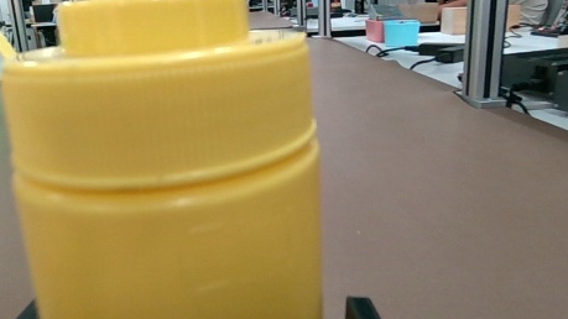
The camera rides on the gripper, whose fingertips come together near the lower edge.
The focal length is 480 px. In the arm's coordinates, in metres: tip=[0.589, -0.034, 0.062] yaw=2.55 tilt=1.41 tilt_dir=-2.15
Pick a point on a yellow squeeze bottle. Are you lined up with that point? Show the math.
Yellow squeeze bottle: at (161, 130)
Spot straight below the gripper: below the picture
Gap right in the picture ≈ 0.003 m
Gap up in the picture ≈ -0.064 m, ignoring height (the point only appears above the landing spot because of the viewpoint)
Picture right, in the arm's axes = (cos(yaw), sin(yaw)) = (cos(2.55), sin(2.55)) = (-0.830, 0.558)
Picture up, in the arm's axes = (-sin(yaw), cos(yaw)) = (-0.558, -0.830)
Move = gap right × picture right + gap up × picture up = 0.003 × (-0.830, 0.558) + (-0.064) × (-0.558, -0.830) = (0.033, 0.055) m
New position = tip + move = (0.589, -0.034) + (0.033, 0.055) = (0.622, 0.021) m
Distance to move = √(0.033² + 0.055²) = 0.064 m
Lined up (within 0.02 m)? 0.064 ≥ 0.02, so no
